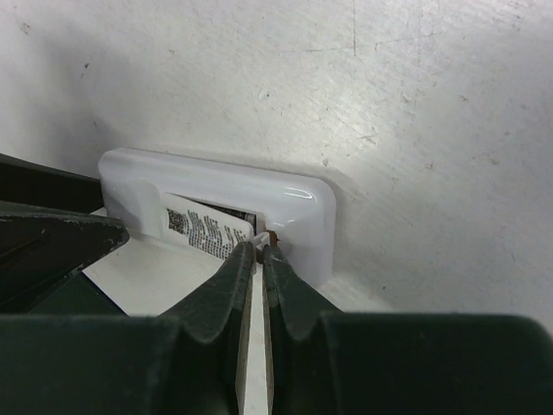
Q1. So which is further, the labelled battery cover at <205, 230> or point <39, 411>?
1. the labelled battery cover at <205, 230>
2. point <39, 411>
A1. 1. the labelled battery cover at <205, 230>

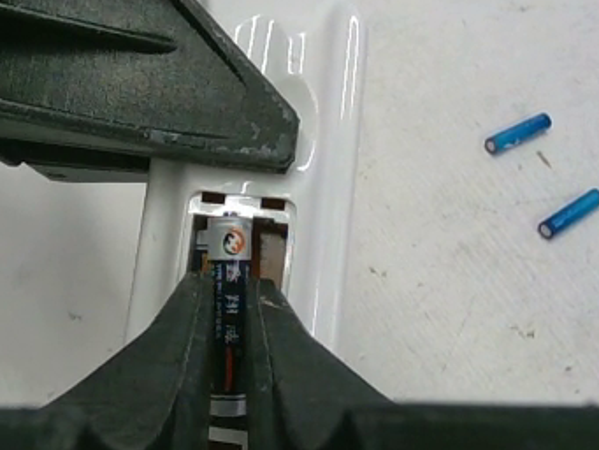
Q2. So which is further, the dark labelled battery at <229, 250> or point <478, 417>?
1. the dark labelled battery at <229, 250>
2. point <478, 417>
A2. 1. the dark labelled battery at <229, 250>

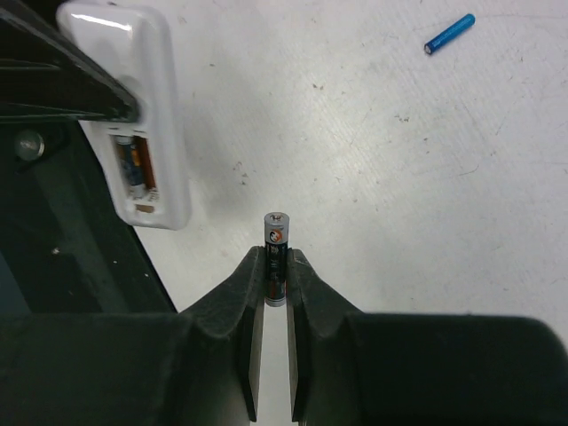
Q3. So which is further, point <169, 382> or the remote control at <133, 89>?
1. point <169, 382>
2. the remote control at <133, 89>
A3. 2. the remote control at <133, 89>

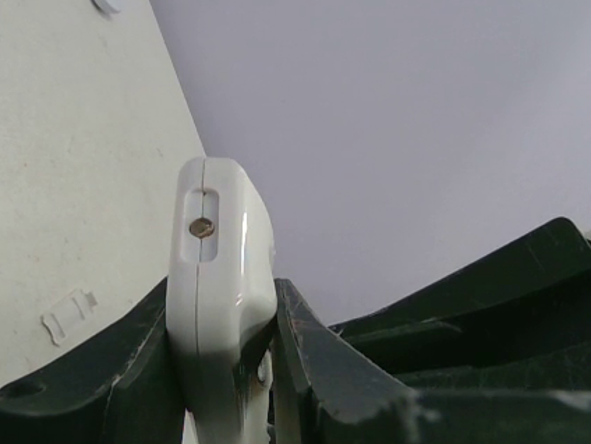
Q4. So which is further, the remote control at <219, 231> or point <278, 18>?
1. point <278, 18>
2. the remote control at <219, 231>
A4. 1. point <278, 18>

